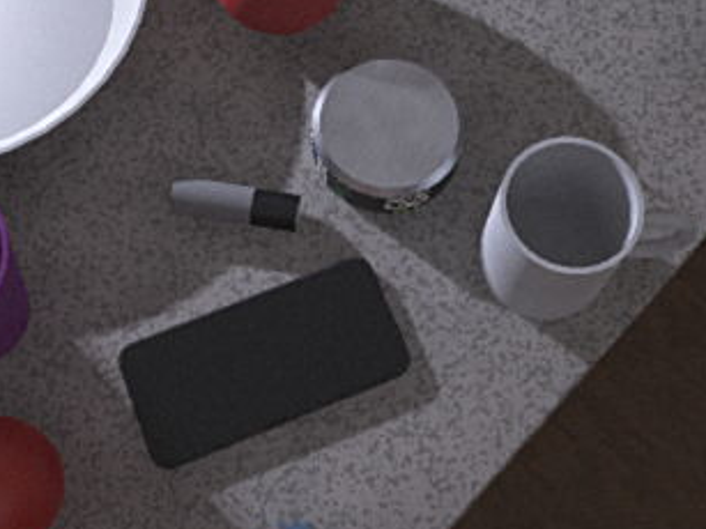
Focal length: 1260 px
Q: For the log: distance between the spot at (60, 474) and the battery at (235, 203) in inches? Round it.
A: 7
Q: Check whether the distance from the camera to the battery at (235, 203) exceeds 40 inches. True or false?
A: False
Q: What is the direct line distance between the spot at (26, 47) and the spot at (194, 484) in inches? Round it.
A: 11
Q: Is the spot at (201, 401) less than 10 inches from the camera? True or false?
A: False
Q: How far from the camera would you say the spot at (194, 484) is in inches? Round it.
A: 26
Q: how far away is the spot at (14, 497) from the spot at (525, 256)
Use inches. Round it.
A: 11
Q: How far off is the spot at (201, 401) from the spot at (385, 116) in inches? Round it.
A: 7
Q: Distance of the spot at (14, 497) from the lens in inches? Round it.
A: 24
